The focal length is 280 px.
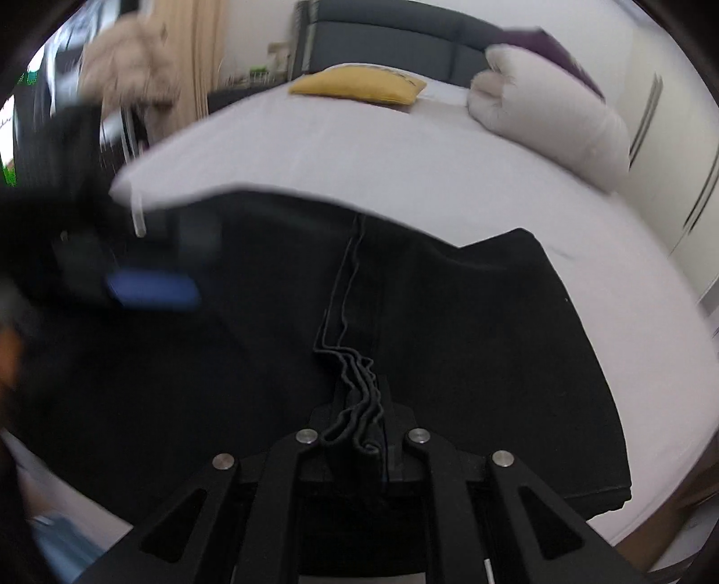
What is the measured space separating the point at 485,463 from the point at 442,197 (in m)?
0.33

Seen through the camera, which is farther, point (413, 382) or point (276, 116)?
point (276, 116)

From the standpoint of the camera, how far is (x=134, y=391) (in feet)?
0.39

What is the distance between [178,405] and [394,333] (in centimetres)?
13.1

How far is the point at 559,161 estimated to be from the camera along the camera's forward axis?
68.8 cm

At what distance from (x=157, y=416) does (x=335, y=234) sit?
172 millimetres

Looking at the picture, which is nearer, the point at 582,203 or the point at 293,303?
the point at 293,303

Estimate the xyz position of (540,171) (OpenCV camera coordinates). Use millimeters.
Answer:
(486, -378, 571)

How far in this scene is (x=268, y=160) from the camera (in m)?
0.34

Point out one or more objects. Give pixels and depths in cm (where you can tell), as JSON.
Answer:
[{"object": "pants", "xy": [449, 337], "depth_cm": 16.6}, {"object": "cushion", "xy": [359, 85], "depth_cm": 66.6}, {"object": "rolled duvet", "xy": [552, 112], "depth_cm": 54.9}, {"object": "headboard", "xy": [386, 32]}, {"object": "bed", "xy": [359, 157], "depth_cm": 37.4}]

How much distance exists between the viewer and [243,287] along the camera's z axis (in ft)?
0.55

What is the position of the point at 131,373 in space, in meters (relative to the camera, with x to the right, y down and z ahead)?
(-0.141, 0.038, 0.126)

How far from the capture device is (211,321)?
6.02 inches

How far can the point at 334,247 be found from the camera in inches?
7.66

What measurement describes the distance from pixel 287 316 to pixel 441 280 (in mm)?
107

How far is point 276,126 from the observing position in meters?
0.45

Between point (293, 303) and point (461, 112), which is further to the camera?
point (461, 112)

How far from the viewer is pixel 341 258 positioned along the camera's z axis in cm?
18.8
